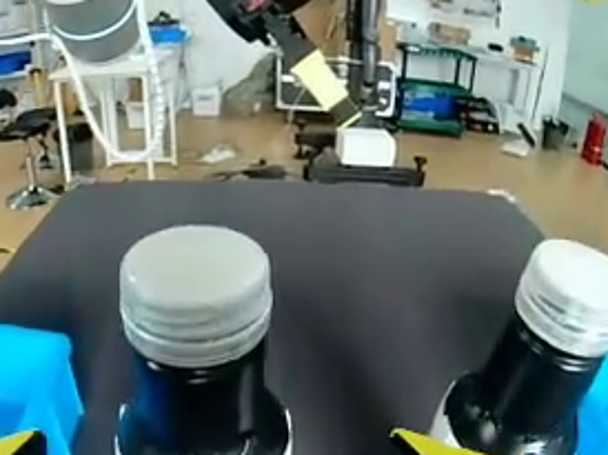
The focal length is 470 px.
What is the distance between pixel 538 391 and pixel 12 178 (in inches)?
119.91

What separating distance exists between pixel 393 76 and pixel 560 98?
7.154 ft

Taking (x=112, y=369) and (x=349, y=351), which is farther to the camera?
(x=349, y=351)

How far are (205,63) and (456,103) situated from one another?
223.2 cm

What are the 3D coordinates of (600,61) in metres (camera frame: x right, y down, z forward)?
(2.891, -1.651, 3.670)

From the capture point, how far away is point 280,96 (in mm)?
3546

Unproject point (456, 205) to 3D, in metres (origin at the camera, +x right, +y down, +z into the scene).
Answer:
(0.223, -0.035, 0.663)

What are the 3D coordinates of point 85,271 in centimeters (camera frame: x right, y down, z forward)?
(-22.1, 4.3, 43.9)

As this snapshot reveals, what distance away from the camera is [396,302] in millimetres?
443

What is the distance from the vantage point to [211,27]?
12.427 ft

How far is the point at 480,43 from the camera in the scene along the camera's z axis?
408.9cm

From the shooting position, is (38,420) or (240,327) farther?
(38,420)

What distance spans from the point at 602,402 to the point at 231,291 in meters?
0.359

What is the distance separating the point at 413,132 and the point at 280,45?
3.656 metres

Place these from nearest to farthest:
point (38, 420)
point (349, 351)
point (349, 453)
point (38, 420) → point (349, 453) → point (349, 351)

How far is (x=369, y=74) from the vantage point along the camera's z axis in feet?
7.874

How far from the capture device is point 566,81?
421.7 cm

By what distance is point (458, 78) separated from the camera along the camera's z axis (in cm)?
400.0

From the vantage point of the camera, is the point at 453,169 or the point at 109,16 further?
the point at 453,169

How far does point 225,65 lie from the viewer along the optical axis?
394.8 cm

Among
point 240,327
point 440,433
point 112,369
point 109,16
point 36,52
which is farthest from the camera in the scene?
point 36,52

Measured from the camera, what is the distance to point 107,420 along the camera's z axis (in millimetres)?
282

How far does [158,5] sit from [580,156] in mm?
3990
